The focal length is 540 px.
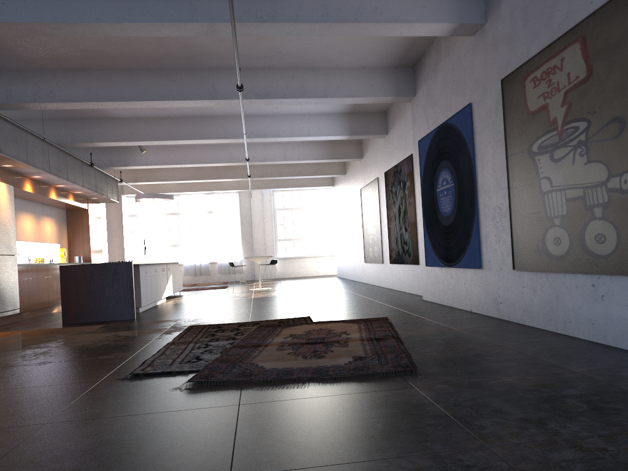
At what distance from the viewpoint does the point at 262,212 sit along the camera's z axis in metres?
22.8

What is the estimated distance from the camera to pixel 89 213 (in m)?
14.3

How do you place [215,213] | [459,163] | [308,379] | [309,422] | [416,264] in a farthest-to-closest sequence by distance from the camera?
[215,213] > [416,264] > [459,163] > [308,379] > [309,422]

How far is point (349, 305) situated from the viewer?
9227 millimetres

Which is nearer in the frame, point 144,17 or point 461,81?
point 144,17

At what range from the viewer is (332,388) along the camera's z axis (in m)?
3.55

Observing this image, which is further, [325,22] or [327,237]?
[327,237]

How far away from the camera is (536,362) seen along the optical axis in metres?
3.97

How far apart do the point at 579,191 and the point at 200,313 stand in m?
6.68

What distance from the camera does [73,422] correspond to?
3.11 meters

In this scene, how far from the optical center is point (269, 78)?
886 centimetres

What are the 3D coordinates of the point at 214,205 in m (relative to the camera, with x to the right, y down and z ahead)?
(-5.16, -1.75, 22.81)

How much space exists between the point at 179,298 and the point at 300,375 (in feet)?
33.5

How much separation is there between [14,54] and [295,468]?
25.9ft

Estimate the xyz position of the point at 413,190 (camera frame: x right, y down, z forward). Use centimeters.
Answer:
(145, -109, 1040)

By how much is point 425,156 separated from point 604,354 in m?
5.27

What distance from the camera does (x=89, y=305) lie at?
8.92 metres

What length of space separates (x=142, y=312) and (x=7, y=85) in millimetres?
4388

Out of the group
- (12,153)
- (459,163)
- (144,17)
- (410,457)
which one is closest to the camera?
(410,457)

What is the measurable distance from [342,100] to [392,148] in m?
2.86

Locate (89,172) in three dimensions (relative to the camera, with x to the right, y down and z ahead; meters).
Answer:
(-5.84, -1.77, 12.83)

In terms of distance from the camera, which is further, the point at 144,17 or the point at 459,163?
the point at 459,163

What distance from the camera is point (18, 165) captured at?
9.32m
